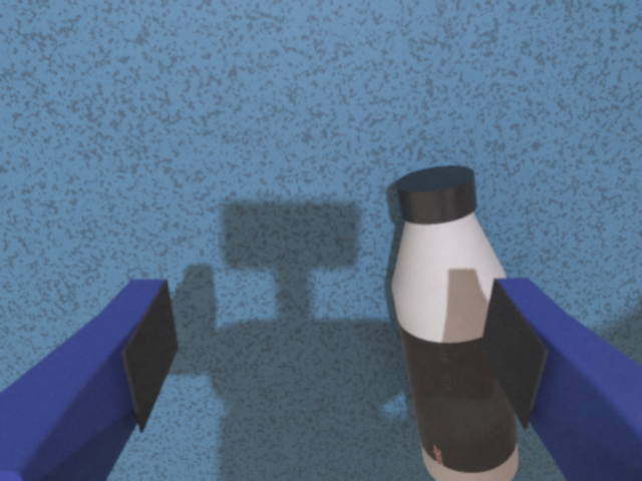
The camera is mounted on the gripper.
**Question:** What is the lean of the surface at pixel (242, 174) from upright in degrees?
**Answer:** 90 degrees

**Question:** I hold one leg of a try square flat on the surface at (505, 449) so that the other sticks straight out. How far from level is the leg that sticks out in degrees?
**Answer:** 61 degrees

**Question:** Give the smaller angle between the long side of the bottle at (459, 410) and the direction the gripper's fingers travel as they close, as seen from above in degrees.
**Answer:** 77 degrees

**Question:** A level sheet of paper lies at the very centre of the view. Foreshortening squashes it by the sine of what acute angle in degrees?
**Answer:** 67 degrees

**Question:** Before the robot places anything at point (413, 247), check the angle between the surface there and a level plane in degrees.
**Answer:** 62 degrees

